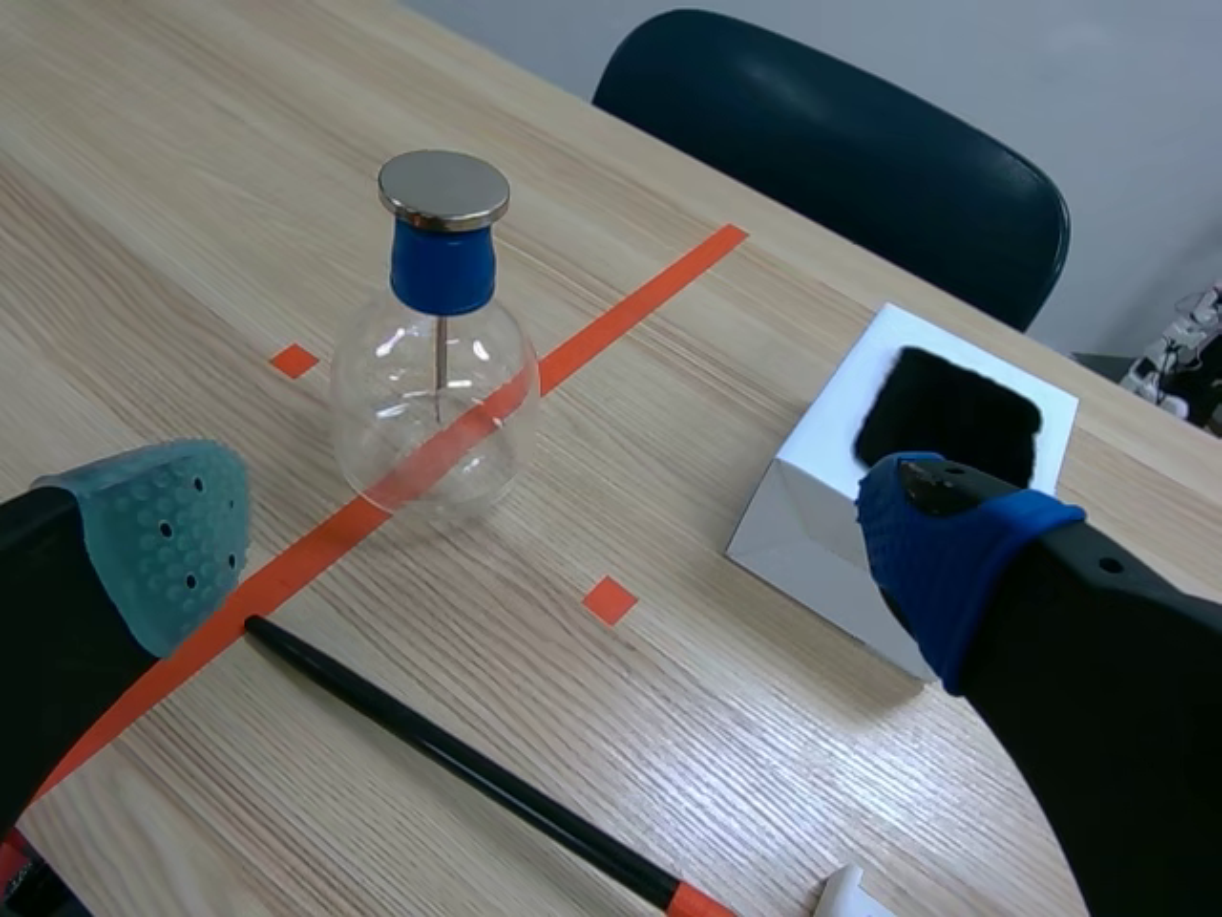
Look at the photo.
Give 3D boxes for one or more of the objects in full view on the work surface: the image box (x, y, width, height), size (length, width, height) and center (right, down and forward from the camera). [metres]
black stick: [244, 617, 440, 294], [0.192, 0.011, 0.028], [-0.063, 0.110, 0.281] m
clear glass bottle: [330, 151, 208, 369], [0.075, 0.070, 0.154], [-0.075, -0.037, 0.314] m
white box: [727, 304, 350, 376], [0.151, 0.112, 0.085], [0.147, 0.010, 0.375] m

